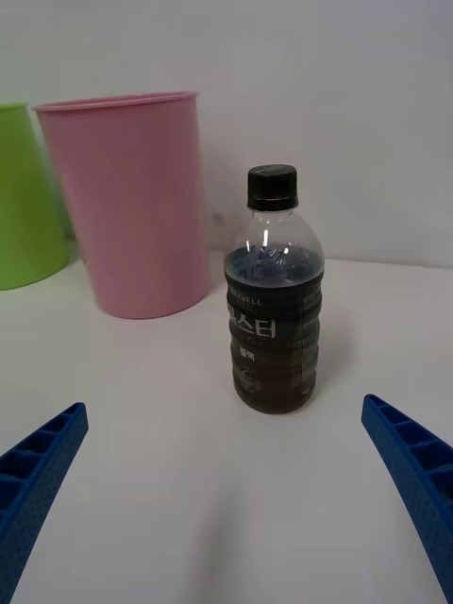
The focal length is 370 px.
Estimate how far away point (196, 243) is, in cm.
41.5
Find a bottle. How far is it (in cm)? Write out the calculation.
Location: (274, 302)
Opposite edges: (227, 289), (321, 289)
Size in pixels = 321 - 227 = 94 px
Real size ≈ 6.2 cm
Depth = focal length * real size / size in pixels = 370 * 6.2 / 94 = 24.4 cm
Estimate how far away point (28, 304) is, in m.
0.47
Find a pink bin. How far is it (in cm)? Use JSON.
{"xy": [132, 203], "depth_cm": 35.2}
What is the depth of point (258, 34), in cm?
41.6
